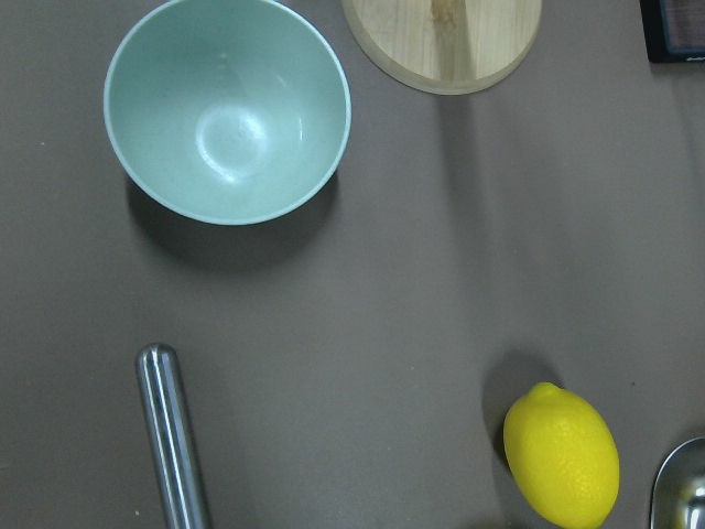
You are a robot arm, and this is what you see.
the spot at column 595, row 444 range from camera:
11.7 inches
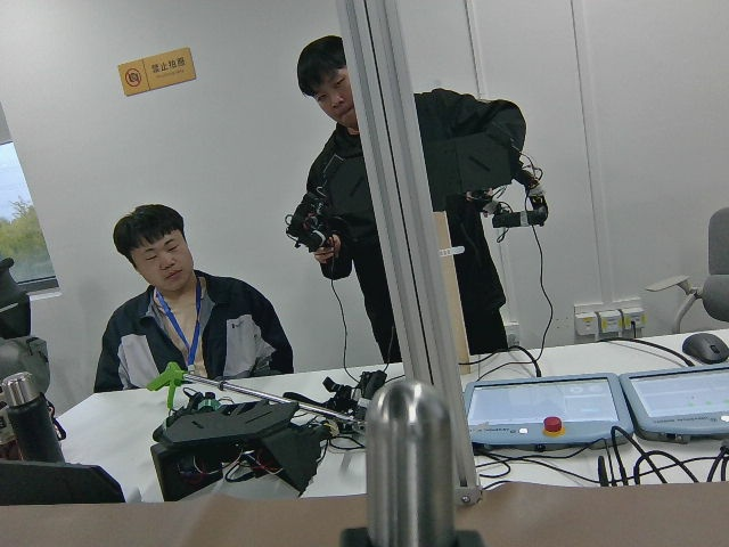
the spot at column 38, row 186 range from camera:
114.1 inches
